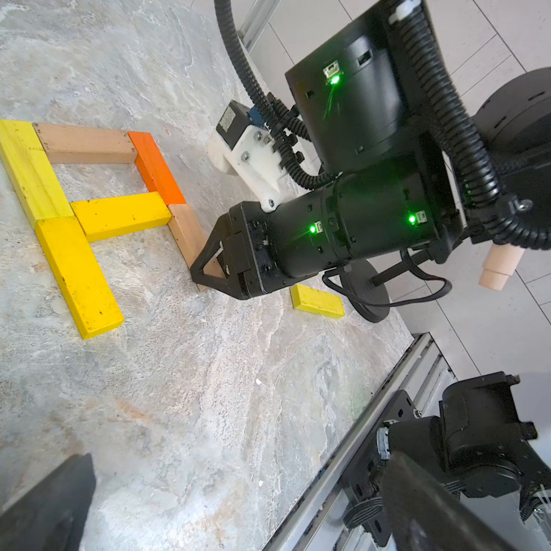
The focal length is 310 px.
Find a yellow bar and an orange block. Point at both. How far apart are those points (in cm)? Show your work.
Yellow bar: at (113, 216), depth ≈ 27.0 cm
Orange block: at (156, 175), depth ≈ 32.4 cm
Offset across the image ≈ 5.8 cm
Depth offset = 32.4 - 27.0 = 5.4 cm
Distance = √(offset across the image² + depth offset²) = √(5.8² + 5.4²) = 7.9 cm
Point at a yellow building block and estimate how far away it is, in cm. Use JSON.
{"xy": [312, 301], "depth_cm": 40.0}
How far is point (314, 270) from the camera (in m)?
0.245
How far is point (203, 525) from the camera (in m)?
0.224
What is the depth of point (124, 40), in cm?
41.2
